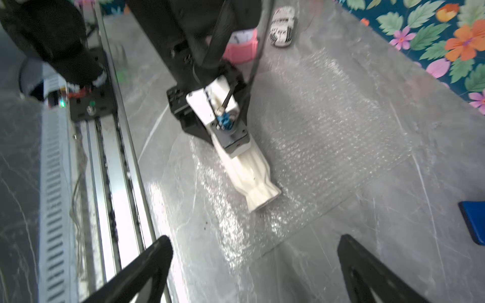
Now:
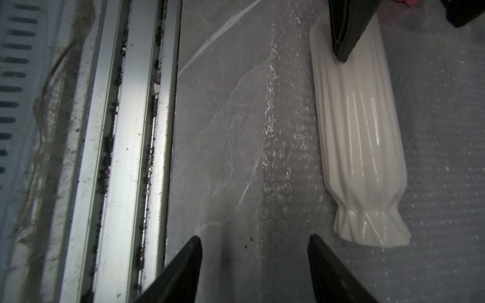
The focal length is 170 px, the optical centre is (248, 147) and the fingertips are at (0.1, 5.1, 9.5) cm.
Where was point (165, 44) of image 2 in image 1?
[126, 151]
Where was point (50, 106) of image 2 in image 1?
[77, 210]
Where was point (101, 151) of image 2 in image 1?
[109, 220]
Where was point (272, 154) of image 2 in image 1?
[204, 175]
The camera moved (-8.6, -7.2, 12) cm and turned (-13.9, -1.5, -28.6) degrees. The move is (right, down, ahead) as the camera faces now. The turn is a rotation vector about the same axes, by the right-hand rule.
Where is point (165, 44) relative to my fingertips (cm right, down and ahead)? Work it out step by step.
Match in image 1: (126, 151)
Lens distortion: small
Corrected for the turn = (126, 151) rotated by (13.9, 1.5, 28.6) degrees = (148, 49)
Disparity in x = 148 - 165 = -17 px
Pixels from centre = 148 - 248 = -100 px
Depth = (focal length * move right - pixels from centre * move ahead) / disparity = (170 * (-8.6) - (-100) * 12) / (-17) = (-1462 - (-1200)) / (-17) = -262 / (-17) = 15.4 cm
Right of the camera ~ -7.6 cm
Down from the camera ~ -8.9 cm
Offset = (right, down, depth) - fingertips = (-7.6, -8.9, 15.4) - (0.1, 5.1, 9.5) = (-7.7, -14.0, 5.9) cm
Would the fingertips close on that exact spot? no
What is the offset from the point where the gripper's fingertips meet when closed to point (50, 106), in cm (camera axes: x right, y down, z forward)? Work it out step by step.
Match in image 1: (77, 210)
Lens distortion: small
Corrected for the turn = (77, 210) rotated by (13.9, 1.5, 28.6) degrees = (86, 82)
Disparity in x = 86 - 50 = 36 px
Pixels from centre = 86 - 248 = -162 px
Depth = (focal length * move right - pixels from centre * move ahead) / disparity = (170 * (-8.6) - (-162) * 12) / 36 = (-1462 - (-1944)) / 36 = 482 / 36 = 13.4 cm
Right of the camera ~ -15.7 cm
Down from the camera ~ -3.0 cm
Offset = (right, down, depth) - fingertips = (-15.7, -3.0, 13.4) - (0.1, 5.1, 9.5) = (-15.8, -8.1, 3.9) cm
Would the fingertips close on that exact spot? no
